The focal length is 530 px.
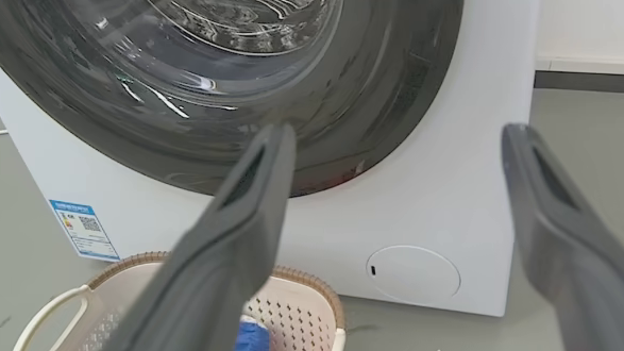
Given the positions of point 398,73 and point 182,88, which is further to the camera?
point 182,88

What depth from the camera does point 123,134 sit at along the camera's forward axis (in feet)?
1.918

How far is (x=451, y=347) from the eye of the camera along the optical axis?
660 mm

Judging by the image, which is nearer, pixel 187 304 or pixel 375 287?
pixel 187 304

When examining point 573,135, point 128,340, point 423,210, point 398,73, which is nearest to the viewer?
point 128,340

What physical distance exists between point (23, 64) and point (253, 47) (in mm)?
227

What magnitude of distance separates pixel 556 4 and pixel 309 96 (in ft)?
2.224

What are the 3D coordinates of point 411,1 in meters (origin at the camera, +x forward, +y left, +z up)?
(0.369, -0.072, 0.127)

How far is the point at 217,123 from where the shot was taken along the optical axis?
1.780 feet

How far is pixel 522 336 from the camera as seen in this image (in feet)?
2.133

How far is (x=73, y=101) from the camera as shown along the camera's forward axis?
57.7cm

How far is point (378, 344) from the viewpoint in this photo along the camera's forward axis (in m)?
0.681

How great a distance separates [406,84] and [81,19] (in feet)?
1.137

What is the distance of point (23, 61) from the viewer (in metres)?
0.554

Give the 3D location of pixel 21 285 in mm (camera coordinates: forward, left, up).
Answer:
(857, 423, -158)

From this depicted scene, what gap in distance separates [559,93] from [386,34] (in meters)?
0.774

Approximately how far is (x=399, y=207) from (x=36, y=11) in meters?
0.410

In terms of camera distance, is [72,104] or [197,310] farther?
[72,104]

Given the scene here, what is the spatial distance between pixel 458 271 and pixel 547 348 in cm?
15.4

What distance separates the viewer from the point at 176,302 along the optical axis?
0.256 ft

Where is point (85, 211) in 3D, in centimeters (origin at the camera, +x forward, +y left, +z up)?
(74.8, 29.6, -4.4)

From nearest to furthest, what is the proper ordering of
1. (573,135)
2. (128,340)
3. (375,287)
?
(128,340) → (375,287) → (573,135)

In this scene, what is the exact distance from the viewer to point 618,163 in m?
0.844
